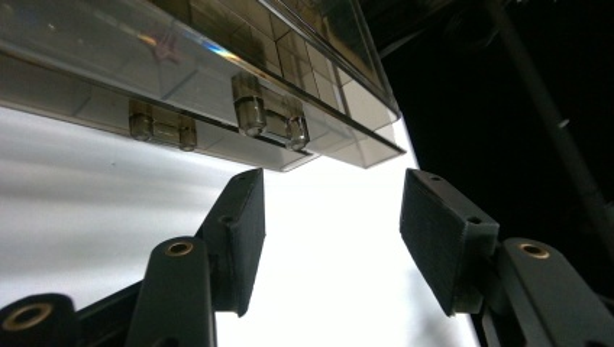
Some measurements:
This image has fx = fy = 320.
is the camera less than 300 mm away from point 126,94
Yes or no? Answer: Yes
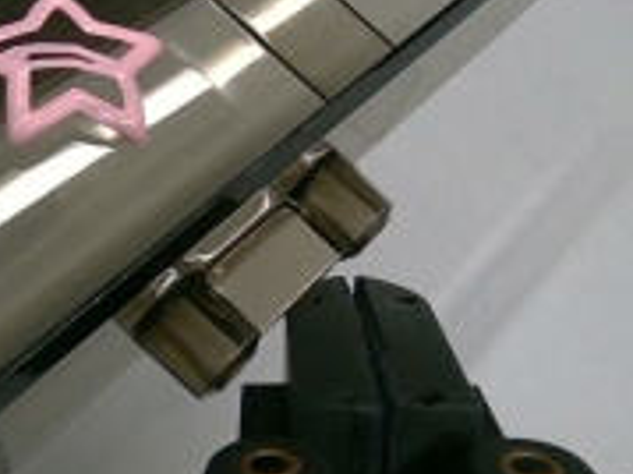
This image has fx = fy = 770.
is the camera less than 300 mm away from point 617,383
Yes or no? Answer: Yes
